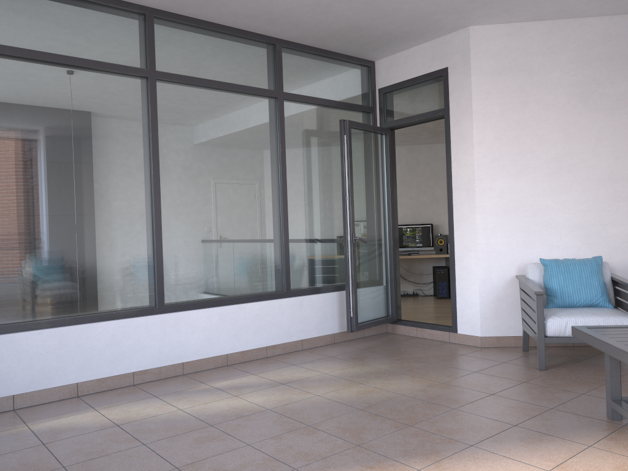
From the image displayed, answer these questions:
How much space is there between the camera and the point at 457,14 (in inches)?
182

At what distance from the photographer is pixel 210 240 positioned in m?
4.57

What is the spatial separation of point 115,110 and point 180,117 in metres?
0.53

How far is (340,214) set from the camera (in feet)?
18.0

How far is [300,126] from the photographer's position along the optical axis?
5.20m

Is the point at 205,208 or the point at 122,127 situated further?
the point at 205,208

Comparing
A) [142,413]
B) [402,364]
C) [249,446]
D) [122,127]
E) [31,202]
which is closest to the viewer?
[249,446]

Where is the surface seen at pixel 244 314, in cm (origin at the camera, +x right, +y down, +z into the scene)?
(-60, 68, 469)

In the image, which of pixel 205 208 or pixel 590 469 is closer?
pixel 590 469

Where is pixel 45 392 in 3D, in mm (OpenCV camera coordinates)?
(-1820, 1067, 3689)

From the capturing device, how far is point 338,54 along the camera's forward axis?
18.0 ft

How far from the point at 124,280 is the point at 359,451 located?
230 centimetres

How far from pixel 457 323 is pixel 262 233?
2001 millimetres

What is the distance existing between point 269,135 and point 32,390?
2.78 m

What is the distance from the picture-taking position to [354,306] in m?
5.13

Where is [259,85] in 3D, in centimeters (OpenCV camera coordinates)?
(-50, -135, 491)

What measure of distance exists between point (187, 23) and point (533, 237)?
3492 mm

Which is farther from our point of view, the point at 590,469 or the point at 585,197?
the point at 585,197

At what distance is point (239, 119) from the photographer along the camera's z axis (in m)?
4.77

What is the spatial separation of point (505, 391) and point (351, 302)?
73.1 inches

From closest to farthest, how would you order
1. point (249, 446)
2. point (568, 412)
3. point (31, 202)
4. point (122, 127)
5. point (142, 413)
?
point (249, 446) → point (568, 412) → point (142, 413) → point (31, 202) → point (122, 127)

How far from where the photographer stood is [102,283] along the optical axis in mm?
4001

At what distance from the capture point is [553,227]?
4836mm
